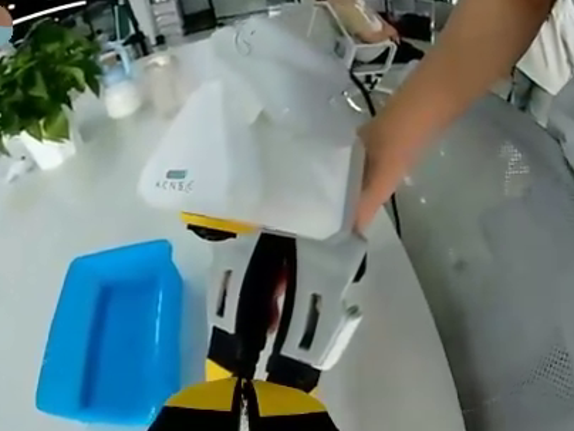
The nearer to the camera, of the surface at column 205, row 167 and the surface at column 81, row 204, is the surface at column 205, row 167.
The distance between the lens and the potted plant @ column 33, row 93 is 370 mm.
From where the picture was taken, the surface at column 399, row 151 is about 168 mm away.
